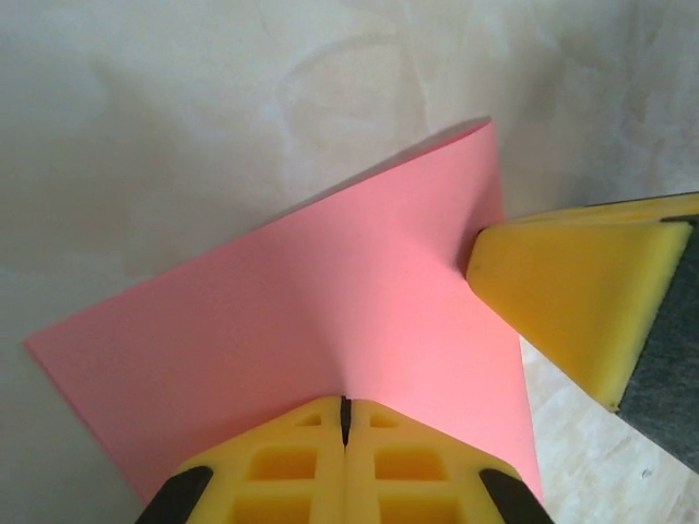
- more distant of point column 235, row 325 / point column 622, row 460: point column 622, row 460
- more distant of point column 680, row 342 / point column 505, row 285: point column 505, row 285
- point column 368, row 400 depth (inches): 4
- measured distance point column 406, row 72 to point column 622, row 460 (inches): 8
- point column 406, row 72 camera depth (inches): 3
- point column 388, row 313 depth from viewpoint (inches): 4
